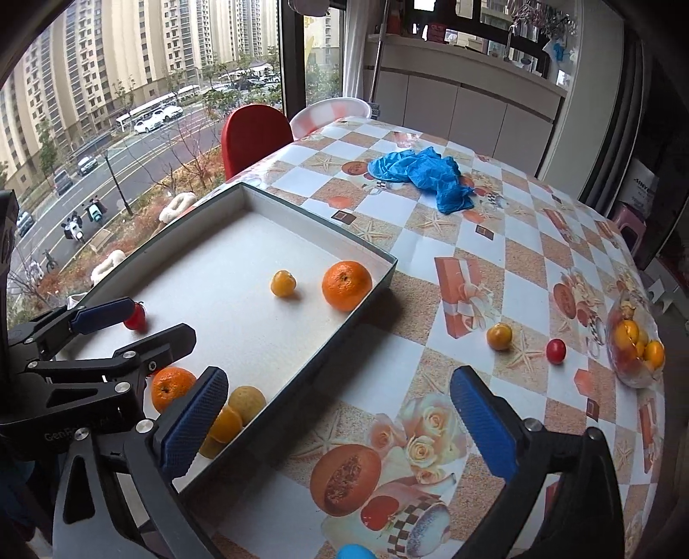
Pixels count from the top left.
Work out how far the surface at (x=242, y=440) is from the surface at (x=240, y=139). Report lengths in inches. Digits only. 36.8
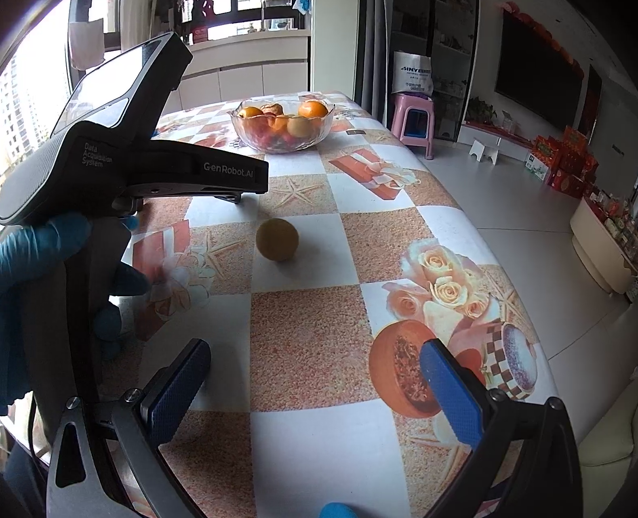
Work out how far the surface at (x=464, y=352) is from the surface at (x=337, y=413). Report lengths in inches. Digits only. 2.9
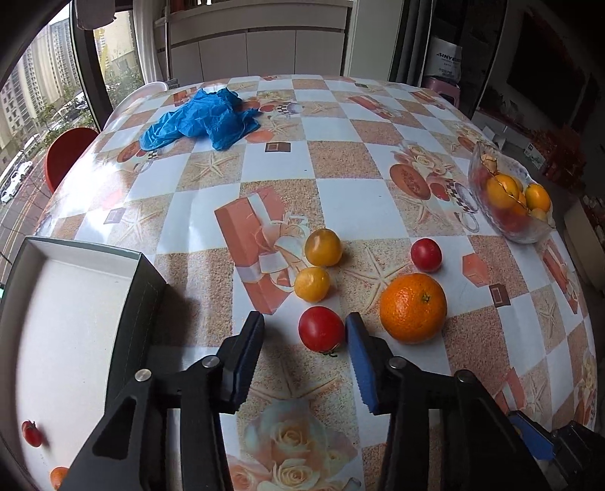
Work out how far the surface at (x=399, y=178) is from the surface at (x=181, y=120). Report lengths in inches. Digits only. 10.3
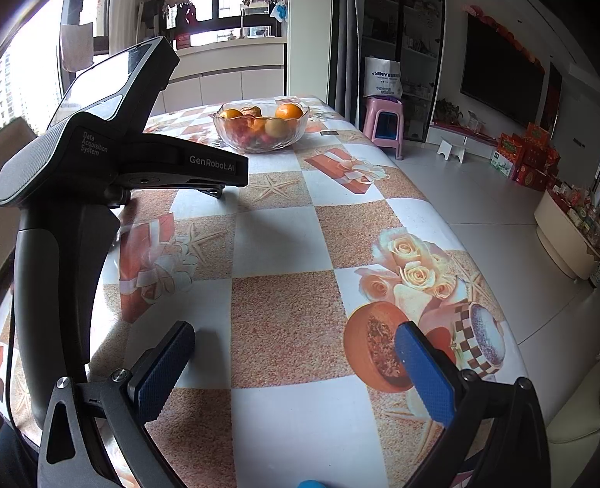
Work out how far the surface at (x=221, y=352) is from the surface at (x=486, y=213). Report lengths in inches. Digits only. 72.6
